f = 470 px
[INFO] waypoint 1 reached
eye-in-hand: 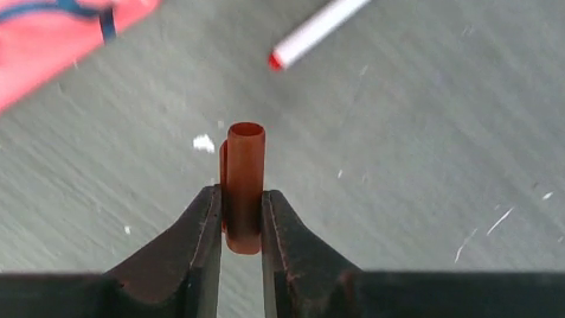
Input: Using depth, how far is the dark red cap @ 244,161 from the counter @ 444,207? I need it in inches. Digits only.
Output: 5.6
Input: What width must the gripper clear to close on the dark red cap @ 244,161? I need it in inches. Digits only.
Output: 0.5
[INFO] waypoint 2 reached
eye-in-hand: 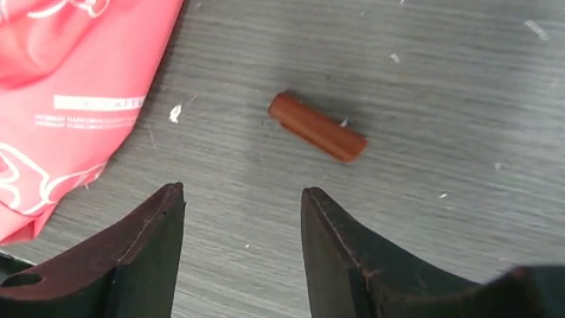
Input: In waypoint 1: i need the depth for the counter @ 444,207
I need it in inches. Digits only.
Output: 9.1
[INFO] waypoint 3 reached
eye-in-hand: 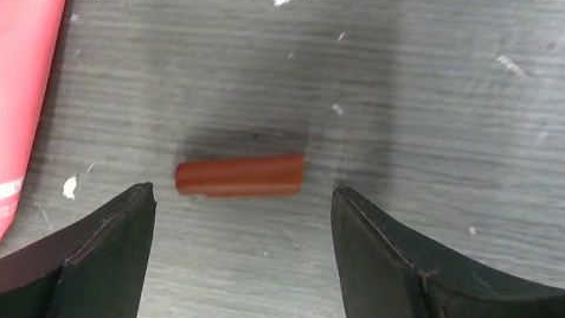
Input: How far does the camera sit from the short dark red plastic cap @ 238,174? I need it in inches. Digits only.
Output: 5.9
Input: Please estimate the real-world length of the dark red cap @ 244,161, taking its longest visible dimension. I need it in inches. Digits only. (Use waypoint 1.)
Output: 1.6
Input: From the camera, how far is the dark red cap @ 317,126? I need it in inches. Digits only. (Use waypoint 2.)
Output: 7.5
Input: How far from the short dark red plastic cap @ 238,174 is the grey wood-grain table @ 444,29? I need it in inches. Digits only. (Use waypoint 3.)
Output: 2.9
